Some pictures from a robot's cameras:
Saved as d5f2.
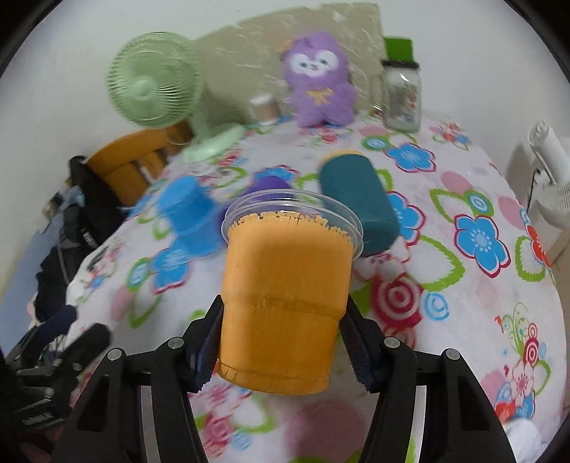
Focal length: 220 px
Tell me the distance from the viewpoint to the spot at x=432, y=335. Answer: 134 millimeters.
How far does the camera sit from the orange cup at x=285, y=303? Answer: 79 millimeters.
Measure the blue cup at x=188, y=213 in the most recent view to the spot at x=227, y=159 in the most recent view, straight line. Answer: 242 millimeters.
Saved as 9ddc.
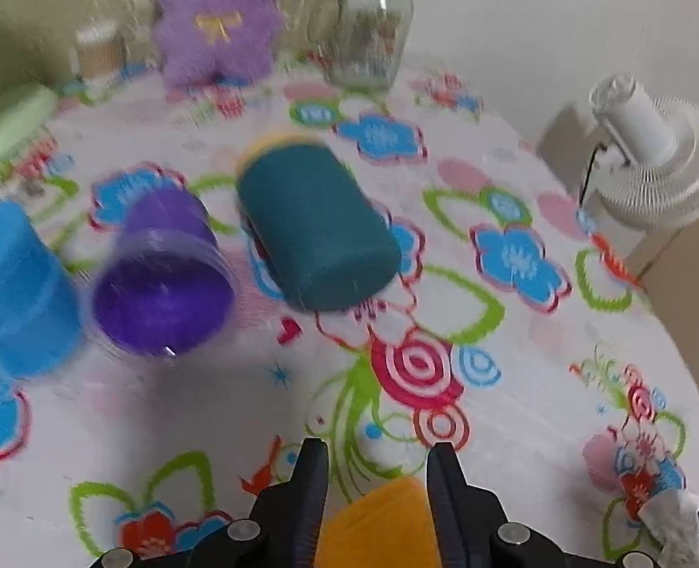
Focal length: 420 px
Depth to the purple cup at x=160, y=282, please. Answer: 226 millimeters.
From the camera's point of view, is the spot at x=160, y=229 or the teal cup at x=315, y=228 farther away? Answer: The teal cup at x=315, y=228.
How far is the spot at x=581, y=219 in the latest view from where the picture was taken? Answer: 356 millimeters.
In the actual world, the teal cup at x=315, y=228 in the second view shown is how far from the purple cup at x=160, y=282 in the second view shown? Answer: 96 millimeters.
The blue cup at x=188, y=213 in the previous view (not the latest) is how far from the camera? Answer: 205 millimeters.
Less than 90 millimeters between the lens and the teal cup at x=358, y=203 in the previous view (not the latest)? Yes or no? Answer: No.
